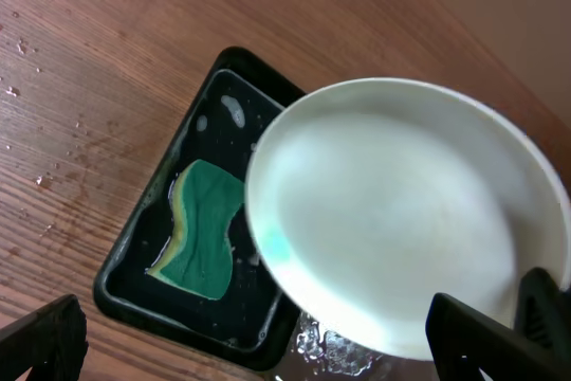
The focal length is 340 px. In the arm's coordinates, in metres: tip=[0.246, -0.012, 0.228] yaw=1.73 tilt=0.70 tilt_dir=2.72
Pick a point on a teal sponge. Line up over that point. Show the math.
Teal sponge: pixel (200, 229)
Going straight down, the gripper lands at: (143, 255)
Gap right in the image ≈ 0.046 m
Gap up in the image ≈ 0.024 m
Image right, in the arm's axes = (cos(yaw), sin(yaw)) = (cos(1.73), sin(1.73)) = (-0.159, 0.987)
Image up, in the arm's axes = (-sin(yaw), cos(yaw)) = (-0.987, -0.159)
Move = gap right × image right + gap up × image up = 0.046 × (-0.159, 0.987) + 0.024 × (-0.987, -0.159) = (-0.031, 0.042) m
New position = tip + move = (0.246, -0.012) + (-0.031, 0.042) = (0.215, 0.030) m
Distance to move = √((-0.031)² + 0.042²) = 0.052 m
Lined up to begin with (within 0.02 m)? 0.052 ≥ 0.02, so no
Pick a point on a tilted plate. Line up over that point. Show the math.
Tilted plate: pixel (404, 212)
Going straight down, the gripper lands at: (143, 255)
Gap right in the image ≈ 0.130 m
Gap up in the image ≈ 0.035 m
Image right, in the arm's axes = (cos(yaw), sin(yaw)) = (cos(1.73), sin(1.73)) = (-0.159, 0.987)
Image up, in the arm's axes = (-sin(yaw), cos(yaw)) = (-0.987, -0.159)
Move = gap right × image right + gap up × image up = 0.130 × (-0.159, 0.987) + 0.035 × (-0.987, -0.159) = (-0.055, 0.123) m
New position = tip + move = (0.246, -0.012) + (-0.055, 0.123) = (0.191, 0.111) m
Distance to move = √((-0.055)² + 0.123²) = 0.135 m
Lined up to begin with (within 0.02 m)? 0.135 ≥ 0.02, so no
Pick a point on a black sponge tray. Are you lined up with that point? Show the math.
Black sponge tray: pixel (124, 280)
Going straight down, the gripper lands at: (143, 255)
Gap right in the image ≈ -0.016 m
Gap up in the image ≈ -0.022 m
Image right, in the arm's axes = (cos(yaw), sin(yaw)) = (cos(1.73), sin(1.73)) = (-0.159, 0.987)
Image up, in the arm's axes = (-sin(yaw), cos(yaw)) = (-0.987, -0.159)
Move = gap right × image right + gap up × image up = -0.016 × (-0.159, 0.987) + (-0.022) × (-0.987, -0.159) = (0.024, -0.012) m
New position = tip + move = (0.246, -0.012) + (0.024, -0.012) = (0.270, -0.024) m
Distance to move = √(0.024² + (-0.012)²) = 0.027 m
Lined up (within 0.02 m)? 0.027 ≥ 0.02, so no
